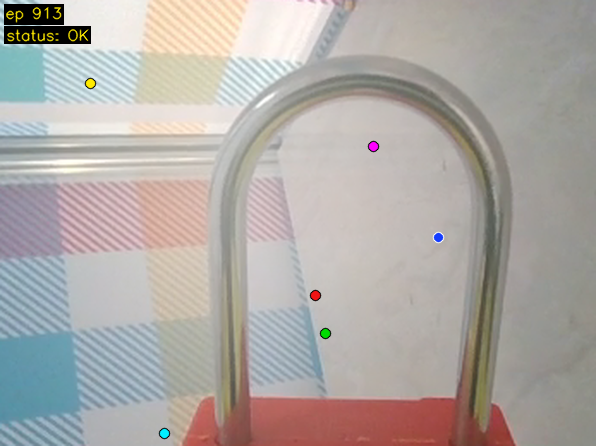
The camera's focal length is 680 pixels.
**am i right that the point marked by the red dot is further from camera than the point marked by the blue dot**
yes

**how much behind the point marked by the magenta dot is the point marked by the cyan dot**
roughly 11.9 cm

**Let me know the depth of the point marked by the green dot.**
roughly 70.8 cm

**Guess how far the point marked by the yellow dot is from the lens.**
roughly 70.2 cm

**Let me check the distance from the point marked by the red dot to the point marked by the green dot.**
roughly 4.5 cm

